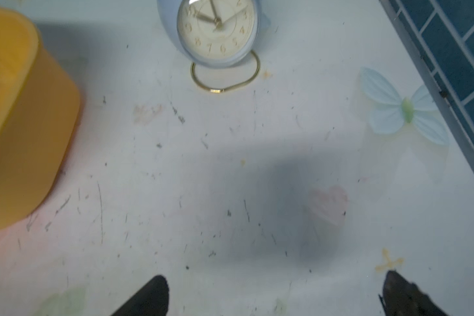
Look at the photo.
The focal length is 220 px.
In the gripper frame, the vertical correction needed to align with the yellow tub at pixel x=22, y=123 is 3.9 cm up.
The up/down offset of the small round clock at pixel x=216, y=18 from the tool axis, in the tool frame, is 10.2 cm up.
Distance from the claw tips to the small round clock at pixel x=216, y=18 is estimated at 18.9 cm.
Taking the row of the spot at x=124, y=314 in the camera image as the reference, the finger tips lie above it.
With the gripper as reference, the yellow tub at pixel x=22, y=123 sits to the left.
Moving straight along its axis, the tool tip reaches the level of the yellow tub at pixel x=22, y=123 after 8.0 cm.
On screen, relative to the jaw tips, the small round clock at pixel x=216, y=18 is higher.
